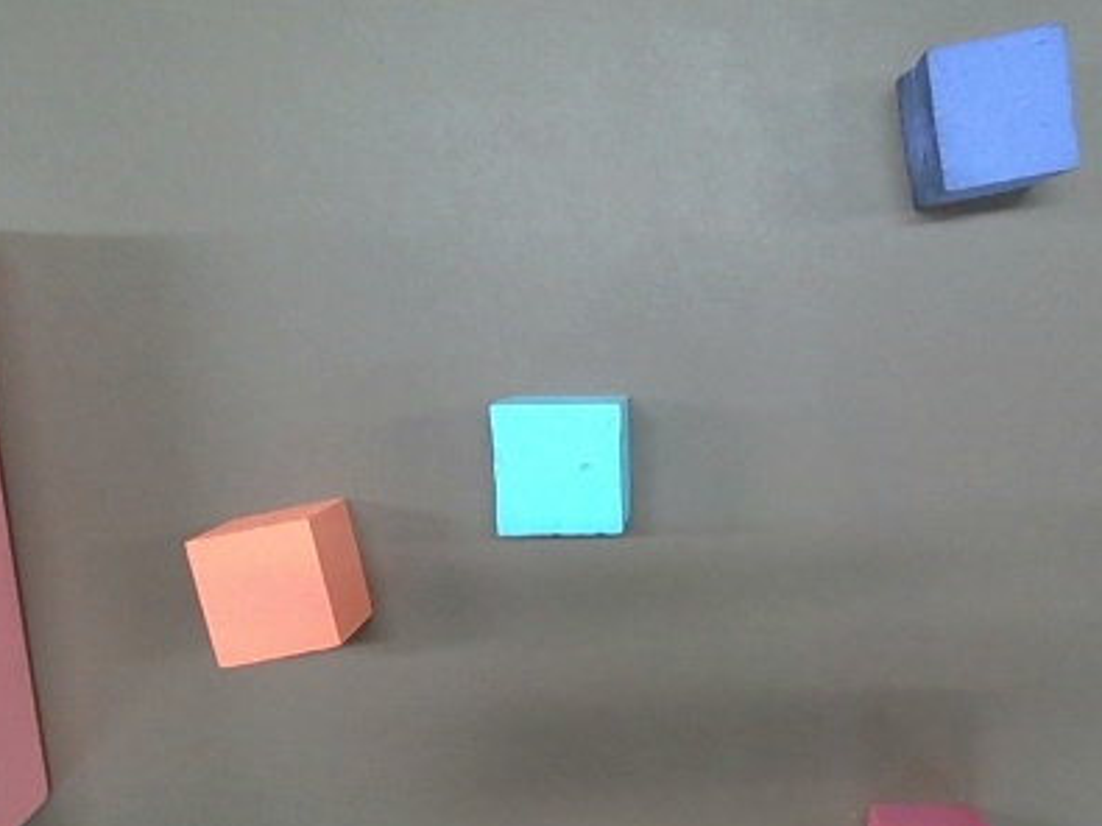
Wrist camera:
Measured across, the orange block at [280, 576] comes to 7.7 centimetres.
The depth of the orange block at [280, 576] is 49.6 centimetres.
